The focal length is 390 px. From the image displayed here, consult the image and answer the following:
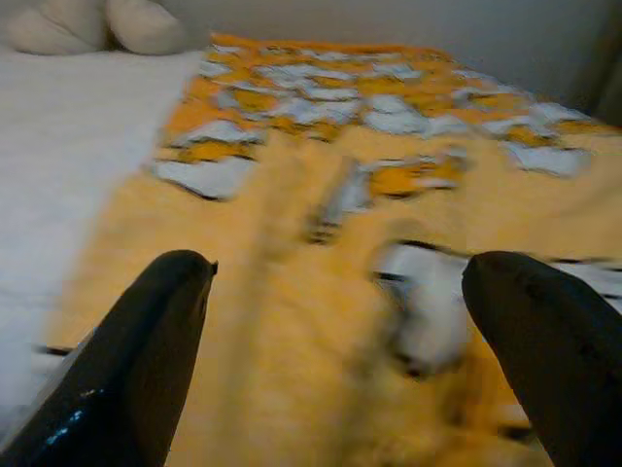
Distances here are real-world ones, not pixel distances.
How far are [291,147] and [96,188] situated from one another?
9.67 inches

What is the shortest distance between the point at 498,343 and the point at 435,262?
26.6cm

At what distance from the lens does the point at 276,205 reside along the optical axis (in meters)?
0.401

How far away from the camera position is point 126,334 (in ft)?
0.207

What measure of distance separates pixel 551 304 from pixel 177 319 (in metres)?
0.070

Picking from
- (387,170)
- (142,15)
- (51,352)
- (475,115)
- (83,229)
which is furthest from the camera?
(142,15)

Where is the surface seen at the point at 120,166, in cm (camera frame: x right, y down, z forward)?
(-24.7, -8.2, 50.6)

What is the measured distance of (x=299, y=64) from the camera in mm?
1061

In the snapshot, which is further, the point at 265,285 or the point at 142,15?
the point at 142,15

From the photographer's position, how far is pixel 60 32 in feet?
3.570

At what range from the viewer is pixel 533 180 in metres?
0.484

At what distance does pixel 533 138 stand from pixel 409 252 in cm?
40.9

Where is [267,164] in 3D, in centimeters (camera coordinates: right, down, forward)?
(-5.3, -8.0, 48.1)

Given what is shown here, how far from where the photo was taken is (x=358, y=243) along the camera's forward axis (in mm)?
358

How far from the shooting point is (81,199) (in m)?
0.433

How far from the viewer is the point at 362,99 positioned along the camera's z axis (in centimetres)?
79.5

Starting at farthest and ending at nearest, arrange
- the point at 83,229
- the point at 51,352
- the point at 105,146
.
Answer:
the point at 105,146 → the point at 83,229 → the point at 51,352

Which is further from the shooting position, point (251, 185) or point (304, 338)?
point (251, 185)

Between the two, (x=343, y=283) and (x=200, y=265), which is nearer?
(x=200, y=265)

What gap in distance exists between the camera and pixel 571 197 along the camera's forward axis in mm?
456

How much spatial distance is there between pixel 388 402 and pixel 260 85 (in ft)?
2.387

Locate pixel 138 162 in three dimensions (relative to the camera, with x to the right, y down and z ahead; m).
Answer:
(-0.227, -0.088, 0.515)

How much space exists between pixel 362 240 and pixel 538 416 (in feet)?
0.936
